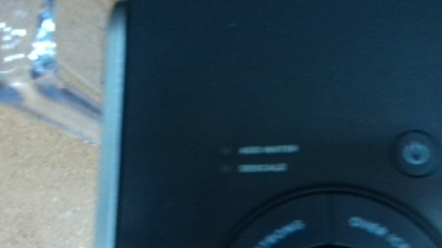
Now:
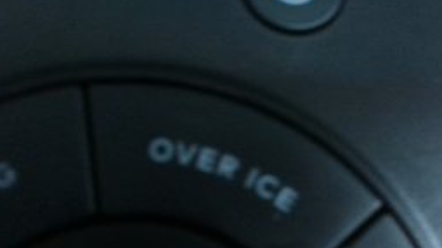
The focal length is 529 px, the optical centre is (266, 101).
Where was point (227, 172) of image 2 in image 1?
[380, 234]
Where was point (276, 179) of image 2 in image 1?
[400, 239]
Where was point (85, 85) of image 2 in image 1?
[331, 193]
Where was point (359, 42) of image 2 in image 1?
out of view
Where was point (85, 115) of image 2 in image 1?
[327, 204]
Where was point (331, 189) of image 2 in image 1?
[423, 247]
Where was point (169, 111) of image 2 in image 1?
[359, 206]
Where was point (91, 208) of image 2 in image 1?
[328, 240]
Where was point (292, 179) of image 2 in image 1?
[406, 240]
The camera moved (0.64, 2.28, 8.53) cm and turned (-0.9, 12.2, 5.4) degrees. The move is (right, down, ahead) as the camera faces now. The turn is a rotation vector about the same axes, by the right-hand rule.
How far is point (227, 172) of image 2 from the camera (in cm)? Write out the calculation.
In image 1: (380, 234)
Lens distortion: small
Without the rotation = (380, 234) rotated by (0.9, -12.2, -5.4) degrees = (277, 216)
Disparity in x = 277 - 227 = 50 px
Pixels from centre = 277 - 266 = 11 px
Depth = (focal length * move right - pixels from centre * move ahead) / disparity = (529 * 0.64 - 11 * 8.53) / 50 = (338.56 - 93.83) / 50 = 244.73 / 50 = 4.9 cm
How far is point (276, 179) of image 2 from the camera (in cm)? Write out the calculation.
In image 1: (400, 239)
Lens distortion: small
Without the rotation = (400, 239) rotated by (0.9, -12.2, -5.4) degrees = (296, 218)
Disparity in y = 218 - 179 = 39 px
Pixels from centre = 218 - 101 = 117 px
Depth = (focal length * move down - pixels from centre * move ahead) / disparity = (529 * 2.28 - 117 * 8.53) / 39 = (1206.12 - 998.01) / 39 = 208.11 / 39 = 5.3 cm
